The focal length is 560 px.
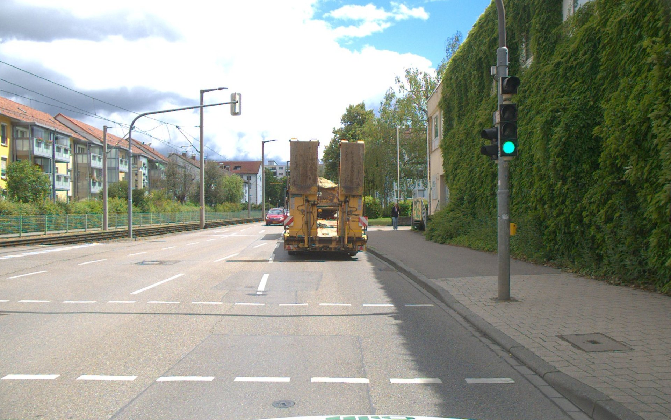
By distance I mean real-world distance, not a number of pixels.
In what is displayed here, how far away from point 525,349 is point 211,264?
11.4m

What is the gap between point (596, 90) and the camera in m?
12.2

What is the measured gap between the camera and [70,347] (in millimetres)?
6331

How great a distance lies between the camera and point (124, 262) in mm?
16531

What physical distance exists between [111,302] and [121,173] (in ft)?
197

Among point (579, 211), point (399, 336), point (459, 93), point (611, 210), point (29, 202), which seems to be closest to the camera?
point (399, 336)

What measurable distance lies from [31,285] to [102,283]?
4.42 feet

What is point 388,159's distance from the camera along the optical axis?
48.8 meters

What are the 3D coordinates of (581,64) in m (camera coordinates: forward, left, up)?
(12.77, -5.43, 3.05)

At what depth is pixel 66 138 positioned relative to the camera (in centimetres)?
5396

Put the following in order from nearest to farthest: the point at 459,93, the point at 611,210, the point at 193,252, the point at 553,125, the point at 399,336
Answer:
the point at 399,336 → the point at 611,210 → the point at 553,125 → the point at 193,252 → the point at 459,93

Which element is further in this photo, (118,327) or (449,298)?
(449,298)

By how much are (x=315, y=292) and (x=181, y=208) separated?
59299 millimetres

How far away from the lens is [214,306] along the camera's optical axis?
30.1 ft

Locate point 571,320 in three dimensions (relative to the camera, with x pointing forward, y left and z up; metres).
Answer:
(7.48, -3.05, -1.43)

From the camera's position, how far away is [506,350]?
253 inches

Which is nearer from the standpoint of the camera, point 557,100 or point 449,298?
point 449,298

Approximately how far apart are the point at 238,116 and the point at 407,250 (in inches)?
469

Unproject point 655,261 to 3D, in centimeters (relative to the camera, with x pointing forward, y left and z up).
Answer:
(924, -515, -85)

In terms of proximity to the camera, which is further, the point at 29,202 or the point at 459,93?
the point at 29,202

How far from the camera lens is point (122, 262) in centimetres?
1636

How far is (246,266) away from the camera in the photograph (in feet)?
50.9

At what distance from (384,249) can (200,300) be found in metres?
12.0
